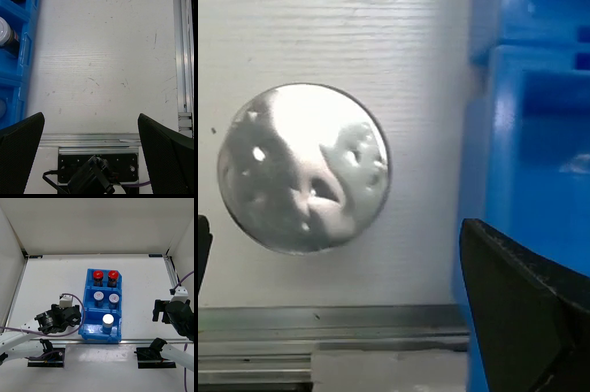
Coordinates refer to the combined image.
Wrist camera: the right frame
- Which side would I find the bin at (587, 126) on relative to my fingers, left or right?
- Right, that's it.
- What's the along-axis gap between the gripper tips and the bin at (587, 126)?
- It's 0.125 m.
